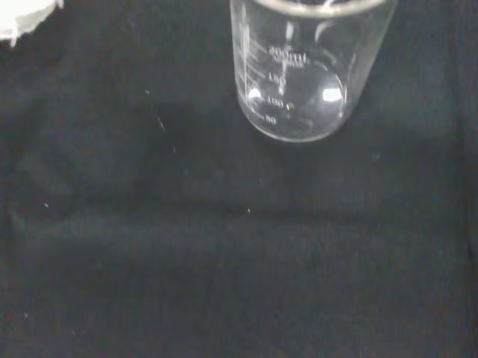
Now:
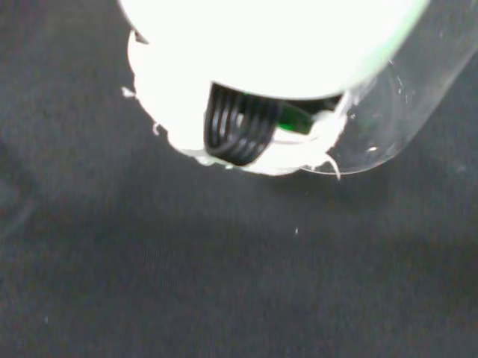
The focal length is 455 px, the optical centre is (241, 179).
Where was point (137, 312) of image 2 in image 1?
[151, 265]
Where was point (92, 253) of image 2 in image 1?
[122, 227]
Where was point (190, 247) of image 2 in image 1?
[182, 222]
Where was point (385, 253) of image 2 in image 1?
[310, 223]
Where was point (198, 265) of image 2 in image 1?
[187, 234]
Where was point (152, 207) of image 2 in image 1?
[158, 194]
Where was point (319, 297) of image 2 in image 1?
[263, 254]
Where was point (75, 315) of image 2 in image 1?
[115, 266]
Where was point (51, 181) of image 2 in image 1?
[91, 177]
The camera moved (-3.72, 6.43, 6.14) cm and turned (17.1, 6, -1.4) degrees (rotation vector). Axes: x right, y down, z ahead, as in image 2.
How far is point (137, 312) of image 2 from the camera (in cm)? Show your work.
In image 1: (151, 265)
Lens distortion: small
With the camera's turn undone = (151, 265) rotated by (-17.1, -6, 1.4) degrees = (82, 421)
Disparity in y = 421 - 312 = 109 px
Pixels from centre = 421 - 179 = 242 px
Depth = (focal length * move down - pixels from centre * move ahead) / disparity = (455 * 6.43 - 242 * 6.14) / 109 = (2925.65 - 1485.88) / 109 = 1439.77 / 109 = 13.2 cm
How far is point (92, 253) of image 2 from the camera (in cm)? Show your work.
In image 1: (122, 227)
Lens distortion: small
With the camera's turn undone = (122, 227) rotated by (-17.1, -6, 1.4) degrees = (54, 374)
Disparity in y = 374 - 253 = 121 px
Pixels from centre = 374 - 179 = 195 px
Depth = (focal length * move down - pixels from centre * move ahead) / disparity = (455 * 6.43 - 195 * 6.14) / 121 = (2925.65 - 1197.3) / 121 = 1728.35 / 121 = 14.3 cm
